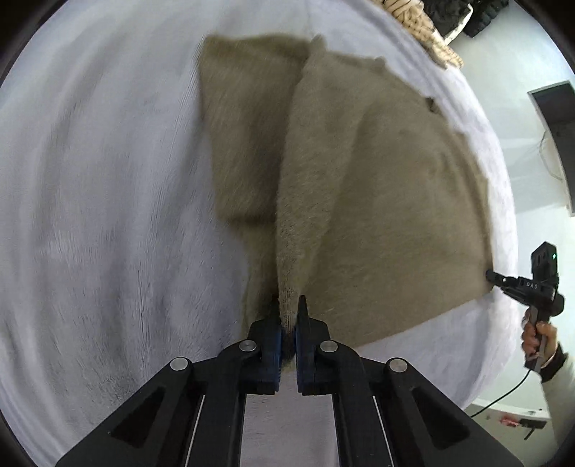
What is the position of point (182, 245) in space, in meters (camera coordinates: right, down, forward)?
(-0.062, 0.002, 0.119)

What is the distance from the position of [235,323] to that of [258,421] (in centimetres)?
8.0

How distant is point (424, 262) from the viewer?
18.2 centimetres

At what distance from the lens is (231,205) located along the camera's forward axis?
131 mm

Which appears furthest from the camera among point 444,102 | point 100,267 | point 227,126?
point 444,102

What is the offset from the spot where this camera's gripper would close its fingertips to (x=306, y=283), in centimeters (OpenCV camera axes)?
(1.2, -0.9, 0.9)

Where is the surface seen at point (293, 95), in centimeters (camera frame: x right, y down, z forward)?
(0.4, -11.4, 14.5)

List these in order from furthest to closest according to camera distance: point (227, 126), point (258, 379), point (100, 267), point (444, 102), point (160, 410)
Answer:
point (444, 102) → point (227, 126) → point (100, 267) → point (258, 379) → point (160, 410)

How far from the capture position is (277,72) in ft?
0.468

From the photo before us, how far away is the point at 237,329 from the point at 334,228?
9.3 centimetres

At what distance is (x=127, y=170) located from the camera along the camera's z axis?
0.340 ft

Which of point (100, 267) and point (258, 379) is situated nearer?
point (258, 379)

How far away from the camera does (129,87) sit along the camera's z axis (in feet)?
0.323

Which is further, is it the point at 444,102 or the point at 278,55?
the point at 444,102

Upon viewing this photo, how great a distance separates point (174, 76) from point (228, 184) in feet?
0.335

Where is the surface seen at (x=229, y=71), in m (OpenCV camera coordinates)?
(-0.045, -0.132, 0.129)

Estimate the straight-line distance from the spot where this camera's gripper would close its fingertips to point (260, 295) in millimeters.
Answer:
17

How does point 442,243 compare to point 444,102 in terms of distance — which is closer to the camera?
point 442,243

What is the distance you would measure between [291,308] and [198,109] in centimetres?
14.3

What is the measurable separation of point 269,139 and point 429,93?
0.327 m

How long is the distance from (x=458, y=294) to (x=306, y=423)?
0.218 metres

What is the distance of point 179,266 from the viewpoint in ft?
0.386

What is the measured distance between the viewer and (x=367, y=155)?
0.167m

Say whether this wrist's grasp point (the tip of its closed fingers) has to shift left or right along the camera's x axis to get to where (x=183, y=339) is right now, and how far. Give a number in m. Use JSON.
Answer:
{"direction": "left", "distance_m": 0.062}

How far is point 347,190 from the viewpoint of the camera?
0.156 m

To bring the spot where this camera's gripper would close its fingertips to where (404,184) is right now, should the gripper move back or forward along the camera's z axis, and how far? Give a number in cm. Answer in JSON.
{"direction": "forward", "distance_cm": 4.8}

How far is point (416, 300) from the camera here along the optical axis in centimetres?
17.5
